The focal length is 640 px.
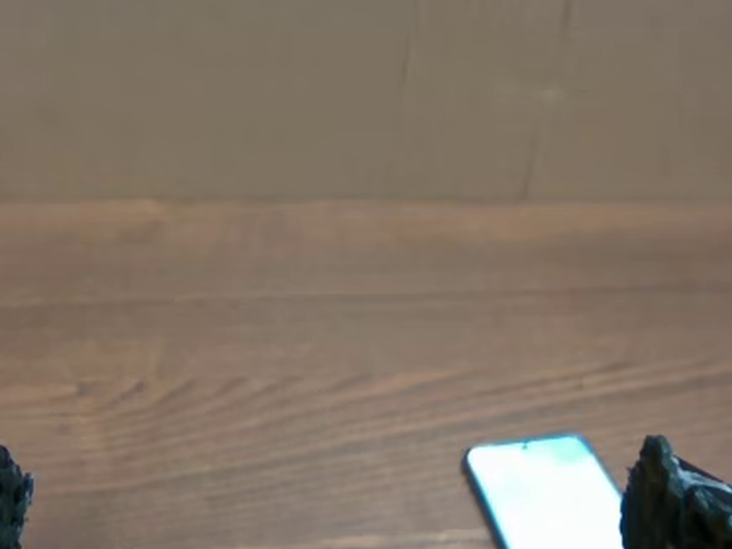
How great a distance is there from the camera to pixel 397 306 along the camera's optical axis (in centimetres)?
49.3

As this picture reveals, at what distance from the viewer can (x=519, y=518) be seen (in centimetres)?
33.4

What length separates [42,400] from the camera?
0.376 m

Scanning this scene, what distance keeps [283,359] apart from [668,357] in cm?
27.8

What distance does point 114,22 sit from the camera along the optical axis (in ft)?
1.684

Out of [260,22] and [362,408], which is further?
[260,22]

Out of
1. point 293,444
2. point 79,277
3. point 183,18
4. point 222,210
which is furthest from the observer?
point 222,210

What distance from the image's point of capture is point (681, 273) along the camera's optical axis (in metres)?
0.578

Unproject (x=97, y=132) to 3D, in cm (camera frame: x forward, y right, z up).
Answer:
(55.8, -24.2, 12.8)

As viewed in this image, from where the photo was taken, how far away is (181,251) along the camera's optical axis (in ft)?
1.732

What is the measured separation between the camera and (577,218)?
0.650 metres

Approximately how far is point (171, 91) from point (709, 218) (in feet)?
1.815

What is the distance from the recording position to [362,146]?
0.612 m

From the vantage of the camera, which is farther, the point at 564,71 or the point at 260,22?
the point at 564,71

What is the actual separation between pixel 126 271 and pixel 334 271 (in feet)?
0.547

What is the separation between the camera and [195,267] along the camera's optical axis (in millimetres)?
513

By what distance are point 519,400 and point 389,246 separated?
20.0cm

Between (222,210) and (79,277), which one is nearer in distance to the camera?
(79,277)

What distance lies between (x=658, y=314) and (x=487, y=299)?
5.38 inches

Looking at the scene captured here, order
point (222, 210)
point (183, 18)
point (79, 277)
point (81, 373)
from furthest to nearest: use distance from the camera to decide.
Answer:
point (222, 210), point (183, 18), point (79, 277), point (81, 373)

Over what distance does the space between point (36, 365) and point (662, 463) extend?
1.310ft

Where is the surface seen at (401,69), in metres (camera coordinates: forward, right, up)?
(0.580, 0.032, 0.187)

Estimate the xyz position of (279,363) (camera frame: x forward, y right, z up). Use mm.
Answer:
(425, -58, -59)
